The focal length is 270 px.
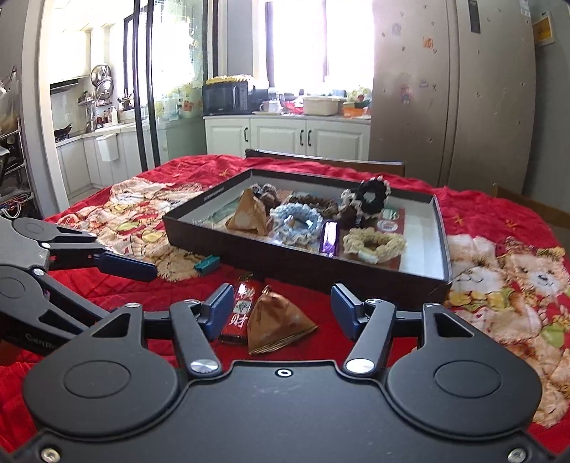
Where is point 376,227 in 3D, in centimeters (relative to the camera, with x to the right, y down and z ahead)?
(12.4, 0.3, 33.8)

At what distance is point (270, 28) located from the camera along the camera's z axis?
192.4 centimetres

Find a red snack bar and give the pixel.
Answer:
(239, 313)

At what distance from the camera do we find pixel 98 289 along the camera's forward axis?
236mm

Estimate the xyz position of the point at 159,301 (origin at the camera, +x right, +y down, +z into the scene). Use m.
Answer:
(-0.119, 0.074, 0.228)

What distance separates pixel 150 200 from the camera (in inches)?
18.17

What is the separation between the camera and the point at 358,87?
169.3 centimetres

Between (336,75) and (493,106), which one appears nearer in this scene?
(493,106)

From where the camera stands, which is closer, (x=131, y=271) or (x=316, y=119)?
(x=131, y=271)

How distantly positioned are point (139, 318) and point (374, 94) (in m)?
1.369

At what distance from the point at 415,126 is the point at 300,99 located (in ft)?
3.514

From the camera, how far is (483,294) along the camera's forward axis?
0.213m

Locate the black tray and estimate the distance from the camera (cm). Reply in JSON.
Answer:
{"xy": [420, 279], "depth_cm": 19.2}

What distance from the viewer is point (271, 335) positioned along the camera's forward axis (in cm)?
18.1

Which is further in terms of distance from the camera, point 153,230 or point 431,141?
point 431,141

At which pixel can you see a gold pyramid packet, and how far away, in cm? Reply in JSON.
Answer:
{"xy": [276, 326], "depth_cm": 18.0}

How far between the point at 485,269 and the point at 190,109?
7.532 feet

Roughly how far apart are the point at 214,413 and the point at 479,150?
1.456 meters

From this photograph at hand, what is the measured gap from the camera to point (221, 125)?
2002 mm

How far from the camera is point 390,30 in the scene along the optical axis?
3.144 feet
